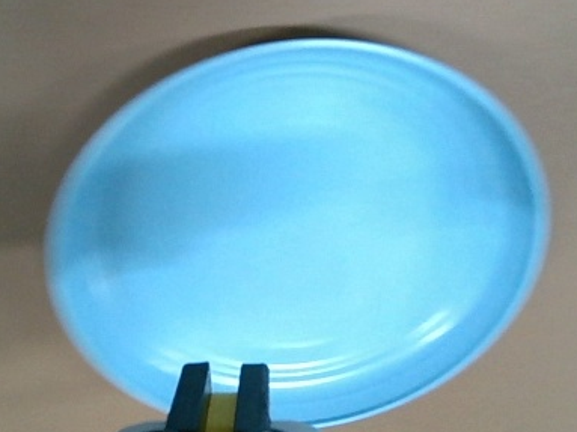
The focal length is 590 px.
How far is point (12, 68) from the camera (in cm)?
20.5
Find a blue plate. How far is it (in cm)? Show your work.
Pixel: (312, 208)
Edges: (55, 204), (543, 254)
Apparent span = sqrt((543 - 55)**2 + (254 - 204)**2) = 491 px
Real span ~ 19.2 cm
Distance = focal length * real span / apparent span = 590 * 19.2 / 491 = 23.1 cm
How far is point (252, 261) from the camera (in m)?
0.256
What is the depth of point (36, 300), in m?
0.261
